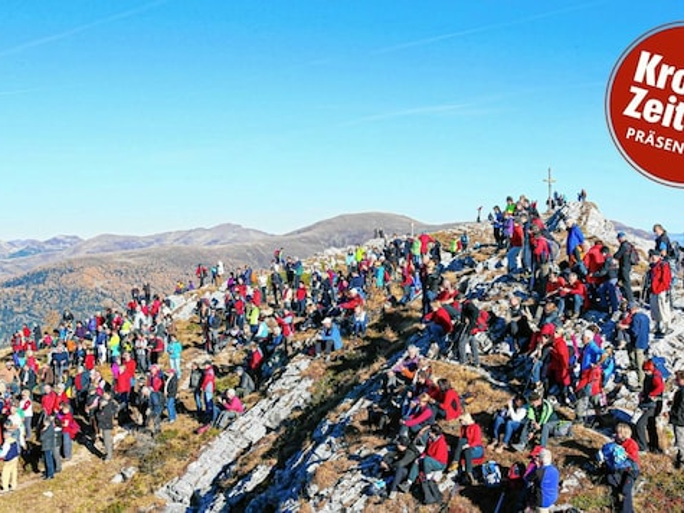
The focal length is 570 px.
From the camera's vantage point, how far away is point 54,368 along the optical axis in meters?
34.9

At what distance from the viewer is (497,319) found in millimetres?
24662

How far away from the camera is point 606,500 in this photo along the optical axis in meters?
14.0

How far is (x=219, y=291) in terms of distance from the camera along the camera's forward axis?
50544mm

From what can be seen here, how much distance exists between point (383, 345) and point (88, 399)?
14004 mm

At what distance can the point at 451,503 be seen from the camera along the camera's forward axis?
49.3 ft

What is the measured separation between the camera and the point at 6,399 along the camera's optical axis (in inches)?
1009

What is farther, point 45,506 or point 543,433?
point 45,506

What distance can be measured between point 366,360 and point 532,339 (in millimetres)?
9104

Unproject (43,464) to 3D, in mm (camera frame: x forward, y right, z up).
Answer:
(24419, -12769, -8922)

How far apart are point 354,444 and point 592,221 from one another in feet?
114

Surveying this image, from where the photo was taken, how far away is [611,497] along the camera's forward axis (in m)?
14.0

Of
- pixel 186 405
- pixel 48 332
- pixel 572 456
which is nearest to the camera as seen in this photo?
pixel 572 456

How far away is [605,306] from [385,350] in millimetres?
9953

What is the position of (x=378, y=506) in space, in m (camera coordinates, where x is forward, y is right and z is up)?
(15.55, 0.98, -6.83)

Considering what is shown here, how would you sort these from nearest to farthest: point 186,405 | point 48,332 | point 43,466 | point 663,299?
1. point 663,299
2. point 43,466
3. point 186,405
4. point 48,332

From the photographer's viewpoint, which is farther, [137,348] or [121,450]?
[137,348]

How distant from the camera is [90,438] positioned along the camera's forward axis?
26715 mm

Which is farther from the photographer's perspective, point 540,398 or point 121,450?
point 121,450

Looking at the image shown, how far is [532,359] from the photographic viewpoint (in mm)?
19928

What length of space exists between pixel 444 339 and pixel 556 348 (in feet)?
21.5

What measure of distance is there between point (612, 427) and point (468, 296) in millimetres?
13291

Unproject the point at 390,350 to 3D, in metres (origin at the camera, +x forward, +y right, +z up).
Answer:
(26.73, 2.30, -4.44)
